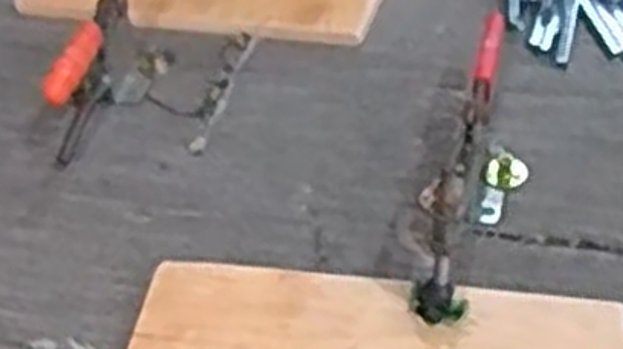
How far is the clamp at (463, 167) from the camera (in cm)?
84.1
